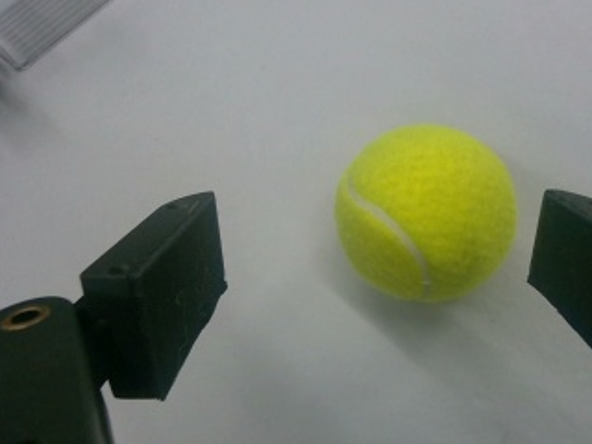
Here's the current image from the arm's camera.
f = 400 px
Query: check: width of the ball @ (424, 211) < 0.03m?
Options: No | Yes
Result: No
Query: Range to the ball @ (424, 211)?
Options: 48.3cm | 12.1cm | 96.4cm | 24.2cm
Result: 12.1cm
